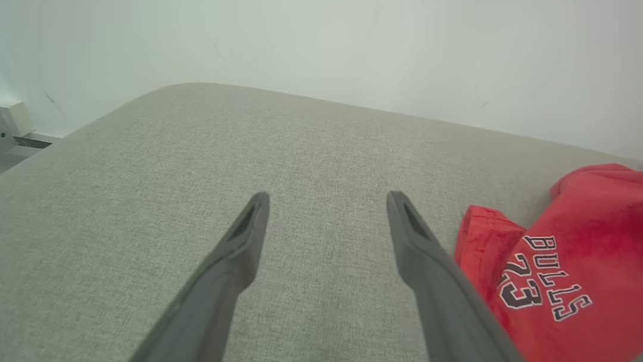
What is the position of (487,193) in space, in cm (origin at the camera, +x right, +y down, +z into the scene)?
(17.0, 1.3, 29.4)

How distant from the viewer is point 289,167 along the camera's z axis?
0.290 meters

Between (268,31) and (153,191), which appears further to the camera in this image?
(268,31)

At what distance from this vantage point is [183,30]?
0.619m

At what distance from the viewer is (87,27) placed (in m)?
0.637

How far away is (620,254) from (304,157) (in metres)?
0.272

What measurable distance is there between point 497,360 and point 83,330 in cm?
20.8

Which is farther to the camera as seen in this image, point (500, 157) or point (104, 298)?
point (500, 157)

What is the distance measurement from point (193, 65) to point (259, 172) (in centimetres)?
50.5

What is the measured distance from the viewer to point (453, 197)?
280 mm

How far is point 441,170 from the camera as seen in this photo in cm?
31.7

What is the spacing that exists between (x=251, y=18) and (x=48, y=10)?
47.4cm

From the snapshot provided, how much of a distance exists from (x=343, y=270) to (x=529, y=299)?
4.92 inches

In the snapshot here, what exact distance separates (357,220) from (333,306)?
0.253ft

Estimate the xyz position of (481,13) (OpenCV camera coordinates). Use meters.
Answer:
(0.298, -0.313, 0.540)

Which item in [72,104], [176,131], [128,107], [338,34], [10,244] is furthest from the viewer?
[72,104]

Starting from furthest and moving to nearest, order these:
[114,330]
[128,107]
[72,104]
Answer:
[72,104]
[128,107]
[114,330]

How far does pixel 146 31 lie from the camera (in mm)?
628

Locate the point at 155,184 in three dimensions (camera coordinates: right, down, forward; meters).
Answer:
(-0.148, 0.003, 0.256)

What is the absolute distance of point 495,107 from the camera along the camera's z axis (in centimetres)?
62.3

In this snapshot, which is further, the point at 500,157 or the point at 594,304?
the point at 500,157

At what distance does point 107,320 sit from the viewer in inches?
6.46

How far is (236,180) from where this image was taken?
267 millimetres
